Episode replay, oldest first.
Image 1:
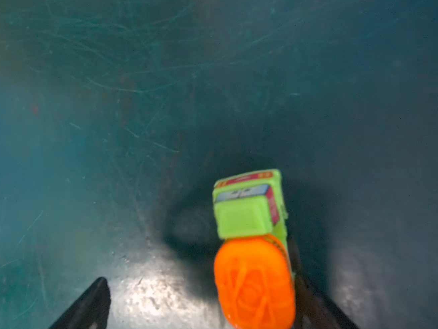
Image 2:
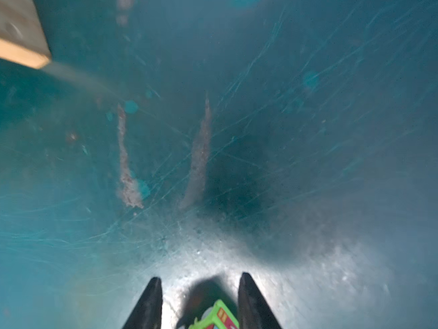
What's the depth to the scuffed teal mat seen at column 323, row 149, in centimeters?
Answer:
approximately 11.8 cm
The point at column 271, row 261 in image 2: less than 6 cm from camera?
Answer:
no
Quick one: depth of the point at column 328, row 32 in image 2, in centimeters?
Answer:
approximately 11.3 cm
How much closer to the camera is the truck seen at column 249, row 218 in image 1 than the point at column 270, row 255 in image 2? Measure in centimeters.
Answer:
4.6 cm
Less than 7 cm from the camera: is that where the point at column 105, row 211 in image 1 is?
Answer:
no
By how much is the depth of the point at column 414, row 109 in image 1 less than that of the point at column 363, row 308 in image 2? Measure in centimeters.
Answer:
2.1 cm
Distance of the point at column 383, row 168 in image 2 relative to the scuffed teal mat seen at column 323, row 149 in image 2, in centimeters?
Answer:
approximately 2.7 cm
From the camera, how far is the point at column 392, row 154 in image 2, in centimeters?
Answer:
approximately 11.5 cm
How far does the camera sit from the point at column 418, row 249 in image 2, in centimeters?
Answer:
approximately 11.8 cm
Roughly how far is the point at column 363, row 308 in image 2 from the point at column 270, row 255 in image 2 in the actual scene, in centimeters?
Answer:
approximately 5.0 cm
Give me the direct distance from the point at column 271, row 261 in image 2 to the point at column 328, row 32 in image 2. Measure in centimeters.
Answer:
approximately 11.1 cm
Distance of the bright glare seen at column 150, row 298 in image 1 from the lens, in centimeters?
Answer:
approximately 12.0 cm
